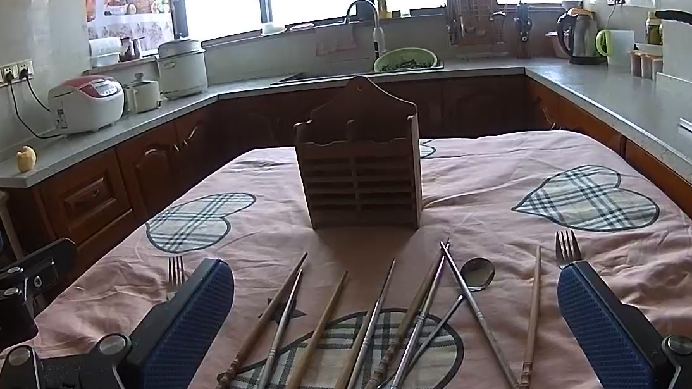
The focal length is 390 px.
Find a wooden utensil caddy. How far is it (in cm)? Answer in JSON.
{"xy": [358, 147], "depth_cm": 46.3}
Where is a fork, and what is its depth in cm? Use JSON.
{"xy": [566, 246], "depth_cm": 38.8}
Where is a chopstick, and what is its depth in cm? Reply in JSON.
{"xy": [228, 375], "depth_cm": 25.7}
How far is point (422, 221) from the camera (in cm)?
49.7
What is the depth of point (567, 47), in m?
1.610
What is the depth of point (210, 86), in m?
2.176
